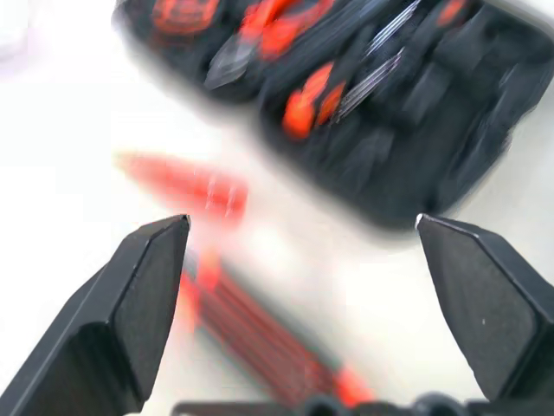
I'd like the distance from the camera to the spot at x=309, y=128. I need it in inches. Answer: 8.5 in.
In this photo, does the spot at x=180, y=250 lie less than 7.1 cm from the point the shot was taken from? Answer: No.
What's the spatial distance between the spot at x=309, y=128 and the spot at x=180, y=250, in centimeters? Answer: 14.4 cm.
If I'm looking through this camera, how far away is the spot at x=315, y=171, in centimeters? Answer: 20.1 cm.
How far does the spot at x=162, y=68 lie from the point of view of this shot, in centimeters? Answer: 24.9 cm.
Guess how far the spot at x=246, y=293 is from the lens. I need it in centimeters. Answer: 17.6 cm.
